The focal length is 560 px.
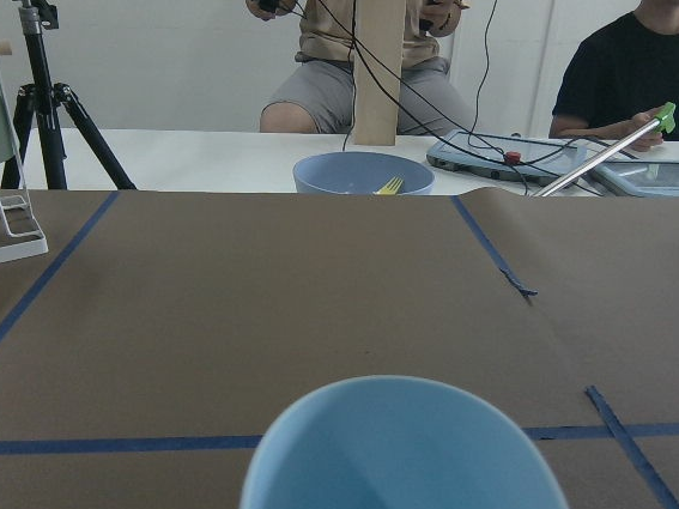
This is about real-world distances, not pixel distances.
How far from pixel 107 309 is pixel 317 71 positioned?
3.944ft

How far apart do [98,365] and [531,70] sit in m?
2.54

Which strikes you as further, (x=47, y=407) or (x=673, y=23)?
(x=673, y=23)

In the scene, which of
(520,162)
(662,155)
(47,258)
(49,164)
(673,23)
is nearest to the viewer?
(47,258)

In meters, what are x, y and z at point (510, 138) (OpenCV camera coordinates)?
(0.375, -0.254, 1.217)

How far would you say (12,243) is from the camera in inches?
19.98

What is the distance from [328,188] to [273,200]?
195mm

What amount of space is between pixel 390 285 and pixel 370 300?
0.03m

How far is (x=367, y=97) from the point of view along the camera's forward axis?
3.935 feet

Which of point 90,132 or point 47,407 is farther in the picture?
point 90,132

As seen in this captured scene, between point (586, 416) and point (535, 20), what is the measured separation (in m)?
2.46

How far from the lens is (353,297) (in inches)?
18.02

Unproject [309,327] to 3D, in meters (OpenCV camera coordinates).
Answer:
(-0.022, 0.055, 0.418)

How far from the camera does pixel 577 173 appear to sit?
100.0 centimetres

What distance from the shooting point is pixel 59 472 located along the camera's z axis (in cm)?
29.0

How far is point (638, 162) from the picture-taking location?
43.61 inches

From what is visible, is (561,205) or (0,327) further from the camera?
(561,205)

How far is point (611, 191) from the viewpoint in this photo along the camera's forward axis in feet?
3.30

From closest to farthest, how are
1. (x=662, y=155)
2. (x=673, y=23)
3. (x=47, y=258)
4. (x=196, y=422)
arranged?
(x=196, y=422)
(x=47, y=258)
(x=662, y=155)
(x=673, y=23)

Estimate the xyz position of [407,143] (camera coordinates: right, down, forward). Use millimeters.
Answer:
(154, -251, 1257)

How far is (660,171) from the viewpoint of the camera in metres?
1.06

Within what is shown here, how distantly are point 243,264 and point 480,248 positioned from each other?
0.761ft

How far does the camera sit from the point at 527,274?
50.5 cm
